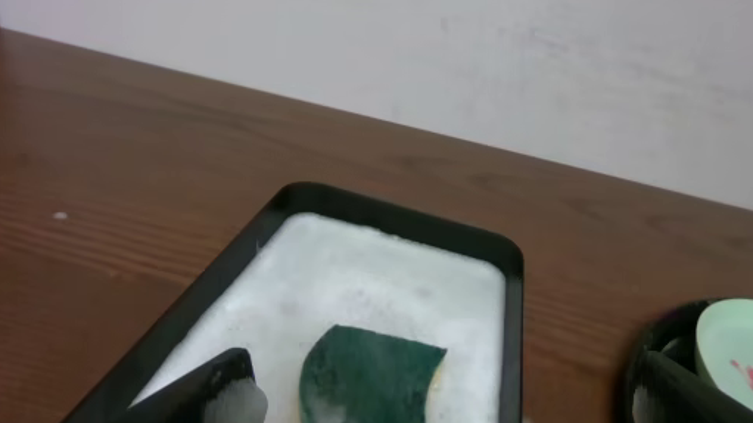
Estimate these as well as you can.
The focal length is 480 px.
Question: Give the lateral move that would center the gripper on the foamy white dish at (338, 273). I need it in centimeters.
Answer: Roughly 7 centimeters to the left.

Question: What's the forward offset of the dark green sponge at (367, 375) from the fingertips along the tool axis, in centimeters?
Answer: That'd be 11 centimeters.

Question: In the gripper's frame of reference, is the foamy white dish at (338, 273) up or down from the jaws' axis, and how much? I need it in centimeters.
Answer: The up/down offset of the foamy white dish at (338, 273) from the tool axis, in the tool frame, is 11 centimeters down.

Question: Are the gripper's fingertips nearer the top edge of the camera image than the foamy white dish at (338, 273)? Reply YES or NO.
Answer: NO.

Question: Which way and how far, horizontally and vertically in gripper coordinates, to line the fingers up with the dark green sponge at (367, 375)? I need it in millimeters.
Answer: The sideways and vertical offset from the gripper's axis to the dark green sponge at (367, 375) is 38 millimeters to the left and 114 millimeters down.

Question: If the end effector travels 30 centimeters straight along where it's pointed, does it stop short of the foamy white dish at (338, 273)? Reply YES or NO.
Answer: NO

